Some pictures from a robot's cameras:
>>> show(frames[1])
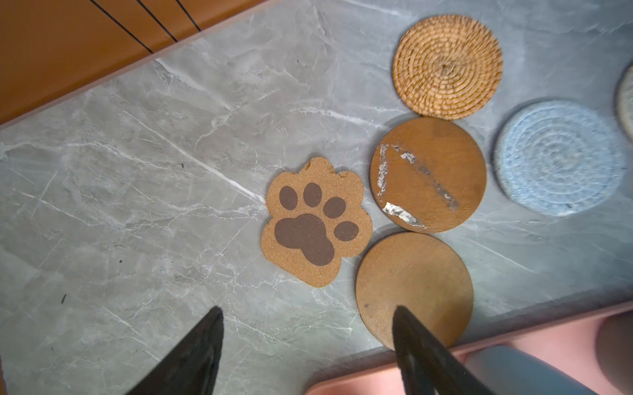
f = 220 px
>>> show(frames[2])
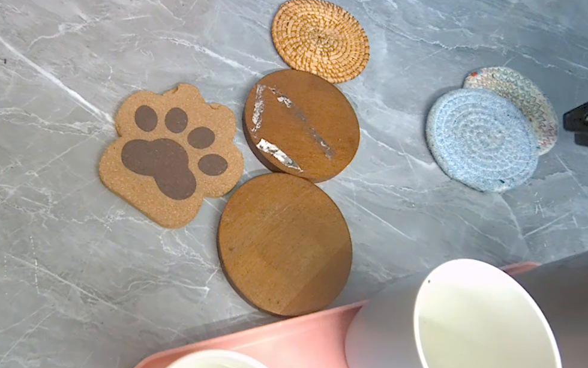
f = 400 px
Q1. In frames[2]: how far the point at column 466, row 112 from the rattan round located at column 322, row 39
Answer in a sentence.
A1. It comes to 16.3 centimetres.

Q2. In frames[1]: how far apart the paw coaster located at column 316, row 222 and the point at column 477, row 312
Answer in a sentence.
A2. It comes to 17.8 centimetres.

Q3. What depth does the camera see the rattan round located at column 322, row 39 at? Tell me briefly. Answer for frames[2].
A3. Roughly 43.7 centimetres.

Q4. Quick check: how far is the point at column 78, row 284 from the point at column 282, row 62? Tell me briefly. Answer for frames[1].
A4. Roughly 35.4 centimetres.

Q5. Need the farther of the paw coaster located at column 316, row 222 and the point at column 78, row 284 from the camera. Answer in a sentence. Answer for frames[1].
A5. The point at column 78, row 284 is the more distant one.

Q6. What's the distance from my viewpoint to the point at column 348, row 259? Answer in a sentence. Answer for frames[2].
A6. It's about 34.2 centimetres away.

